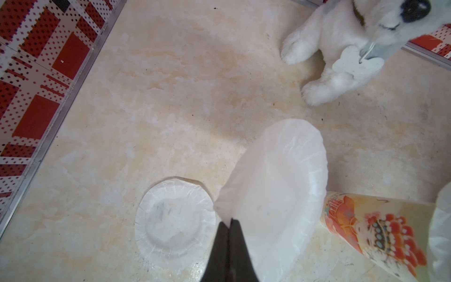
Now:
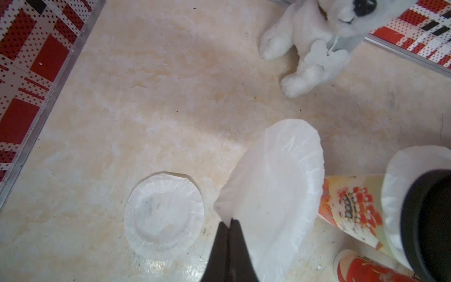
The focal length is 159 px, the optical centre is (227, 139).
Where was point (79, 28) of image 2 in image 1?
[100, 26]
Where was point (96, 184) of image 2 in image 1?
[109, 185]
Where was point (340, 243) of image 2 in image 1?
[359, 266]
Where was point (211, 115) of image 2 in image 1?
[227, 120]
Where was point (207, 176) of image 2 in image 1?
[220, 184]
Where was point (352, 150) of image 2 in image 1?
[378, 166]
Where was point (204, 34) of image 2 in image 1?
[223, 35]
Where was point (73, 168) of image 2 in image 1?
[88, 167]
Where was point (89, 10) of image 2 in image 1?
[110, 9]
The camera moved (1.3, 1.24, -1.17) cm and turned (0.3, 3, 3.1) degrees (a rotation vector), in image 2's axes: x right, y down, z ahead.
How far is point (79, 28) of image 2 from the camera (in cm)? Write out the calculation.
Match in image 1: (100, 26)
Lens distortion: small, but non-square pixels can throw off triangulation
Estimated depth ≈ 32.1 cm
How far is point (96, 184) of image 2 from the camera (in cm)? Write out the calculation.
Match in image 1: (109, 185)
Lens distortion: small
With the camera's turn undone = (109, 185) rotated by (-0.3, -3, -3.1) degrees = (98, 195)
Disparity in y = 195 - 184 = 11 px
Pixels from centre = 195 - 139 = 56 px
Depth = (focal length * move down - pixels from centre * move ahead) / disparity = (159 * 1.24 - 56 * (-1.17)) / 11 = (197.16 - (-65.52)) / 11 = 262.68 / 11 = 23.9 cm
